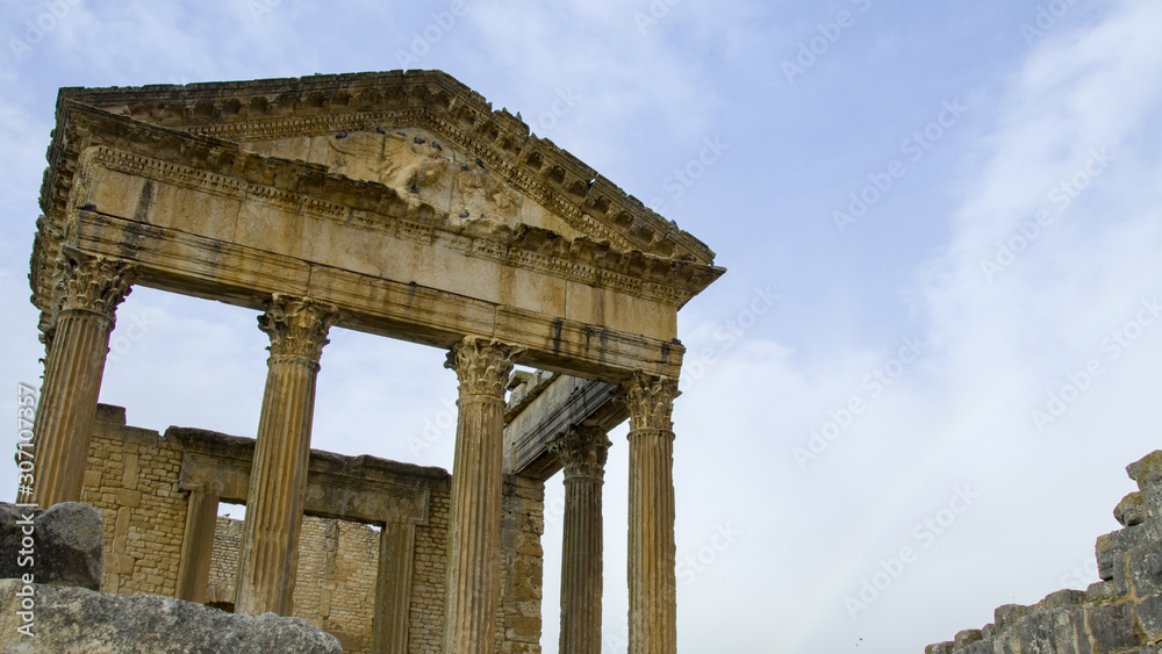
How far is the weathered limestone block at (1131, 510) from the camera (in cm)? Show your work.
Edge pixels: (1132, 492), (1131, 525)
Actual span: about 28.8 cm
Span in pixels = sqrt((1132 - 1131)^2 + (525 - 492)^2) = 33 px
Focal length: about 1060 px
Distance = focal length * actual span / span in pixels = 1060 * 28.8 / 33 = 925.1 cm
